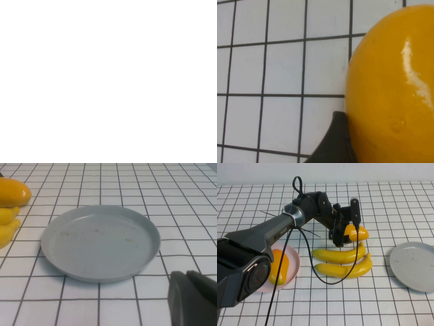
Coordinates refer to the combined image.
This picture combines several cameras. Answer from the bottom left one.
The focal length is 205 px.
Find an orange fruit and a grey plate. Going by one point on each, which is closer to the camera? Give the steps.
Orange fruit: pixel (14, 192), depth: about 41.6 cm
Grey plate: pixel (101, 241), depth: about 35.8 cm
Depths: 35.8 < 41.6
Answer: grey plate
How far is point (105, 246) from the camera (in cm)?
34.7
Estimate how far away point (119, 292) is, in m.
0.279
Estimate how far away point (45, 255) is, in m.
0.308
